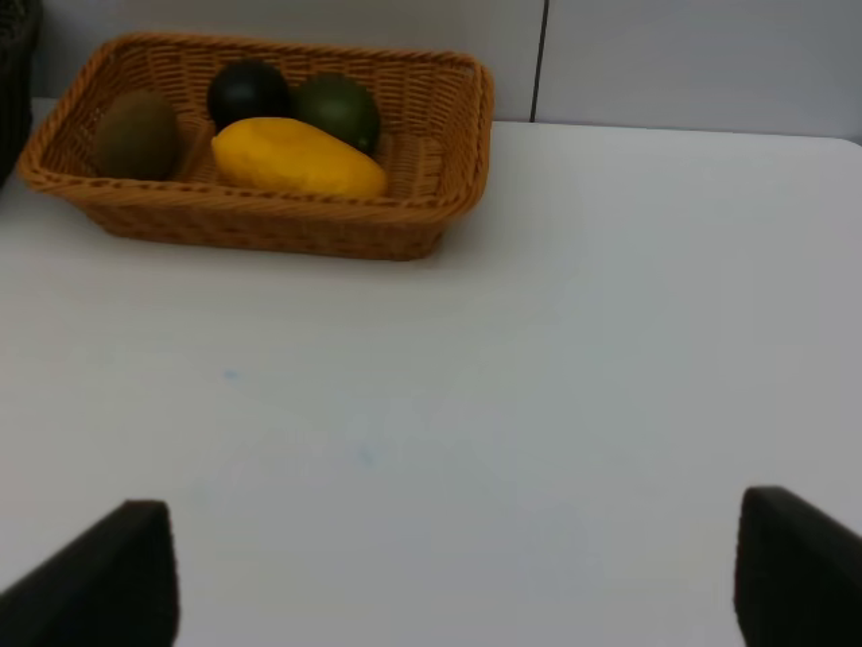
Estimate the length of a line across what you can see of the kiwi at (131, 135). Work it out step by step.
Physical size ≈ 5.5 cm
Opposite edges: (96, 135), (178, 135)
Size in pixels = 178 − 96 = 82 px
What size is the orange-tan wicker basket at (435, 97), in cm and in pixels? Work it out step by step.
Physical size ≈ 29.7 cm
Opposite edges: (38, 130), (488, 161)
Size in pixels = √((488 − 38)² + (161 − 130)²) = 451 px
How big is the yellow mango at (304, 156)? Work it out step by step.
Physical size ≈ 11.0 cm
Opposite edges: (213, 149), (375, 162)
Size in pixels = √((375 − 213)² + (162 − 149)²) = 163 px
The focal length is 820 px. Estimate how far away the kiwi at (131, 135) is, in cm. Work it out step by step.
Depth = focal length × physical size / size in pixels = 820 × 5.5 / 82 = 55.0 cm
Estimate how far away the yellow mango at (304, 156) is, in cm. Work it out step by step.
Depth = focal length × physical size / size in pixels = 820 × 11.0 / 163 = 55.3 cm
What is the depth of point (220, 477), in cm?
44.0
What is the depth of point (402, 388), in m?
0.488
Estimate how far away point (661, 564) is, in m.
0.417
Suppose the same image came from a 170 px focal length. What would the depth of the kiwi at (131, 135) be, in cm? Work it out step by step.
Depth = focal length × physical size / size in pixels = 170 × 5.5 / 82 = 11.4 cm
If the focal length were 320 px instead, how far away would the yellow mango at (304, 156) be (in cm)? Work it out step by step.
Depth = focal length × physical size / size in pixels = 320 × 11.0 / 163 = 21.6 cm
